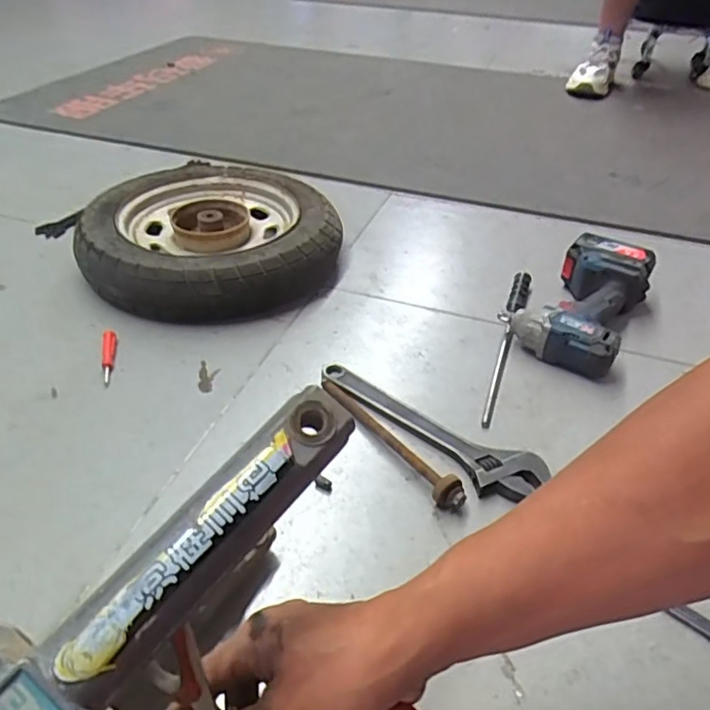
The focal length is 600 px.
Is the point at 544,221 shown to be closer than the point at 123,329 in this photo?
No

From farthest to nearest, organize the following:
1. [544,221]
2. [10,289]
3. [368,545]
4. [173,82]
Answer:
[173,82] → [544,221] → [10,289] → [368,545]

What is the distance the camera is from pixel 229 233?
0.930 meters

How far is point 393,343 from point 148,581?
0.565m

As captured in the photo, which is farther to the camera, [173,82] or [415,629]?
[173,82]

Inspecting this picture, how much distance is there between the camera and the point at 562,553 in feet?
0.968

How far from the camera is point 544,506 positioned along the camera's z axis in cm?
30.9

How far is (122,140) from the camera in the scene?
1.471 meters

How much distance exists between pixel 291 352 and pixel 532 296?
1.247ft

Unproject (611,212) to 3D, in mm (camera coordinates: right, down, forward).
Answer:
(489, -272, 1137)

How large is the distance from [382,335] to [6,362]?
48.9cm

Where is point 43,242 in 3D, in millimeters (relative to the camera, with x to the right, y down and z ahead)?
(-533, -192, 1021)

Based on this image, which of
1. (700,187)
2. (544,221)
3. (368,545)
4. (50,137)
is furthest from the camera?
(50,137)

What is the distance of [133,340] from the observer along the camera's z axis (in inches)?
31.24

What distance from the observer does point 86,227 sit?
0.876 m

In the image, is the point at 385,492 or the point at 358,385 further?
the point at 358,385

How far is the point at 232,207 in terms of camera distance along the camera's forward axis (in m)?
1.008

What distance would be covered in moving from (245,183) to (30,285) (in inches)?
15.40

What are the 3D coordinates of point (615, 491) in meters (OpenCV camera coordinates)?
(0.128, 0.067, 0.293)

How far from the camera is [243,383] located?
2.394ft

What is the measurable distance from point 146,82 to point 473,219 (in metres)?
1.366

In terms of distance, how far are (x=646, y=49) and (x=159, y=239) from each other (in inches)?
79.53

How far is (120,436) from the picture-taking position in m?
0.651
